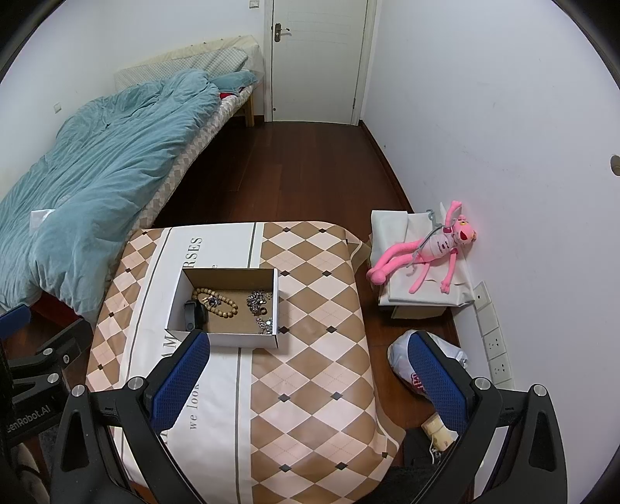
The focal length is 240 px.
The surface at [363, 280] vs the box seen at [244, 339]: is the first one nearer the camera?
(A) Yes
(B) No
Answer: B
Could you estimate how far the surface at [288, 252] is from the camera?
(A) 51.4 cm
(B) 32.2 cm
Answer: A
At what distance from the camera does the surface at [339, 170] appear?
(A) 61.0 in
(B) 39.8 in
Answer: A
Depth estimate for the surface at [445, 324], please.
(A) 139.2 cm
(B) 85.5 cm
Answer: B
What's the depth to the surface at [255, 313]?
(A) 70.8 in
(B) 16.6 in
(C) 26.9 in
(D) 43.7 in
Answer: B
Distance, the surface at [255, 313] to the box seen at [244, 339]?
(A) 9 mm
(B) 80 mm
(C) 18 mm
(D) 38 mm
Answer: B
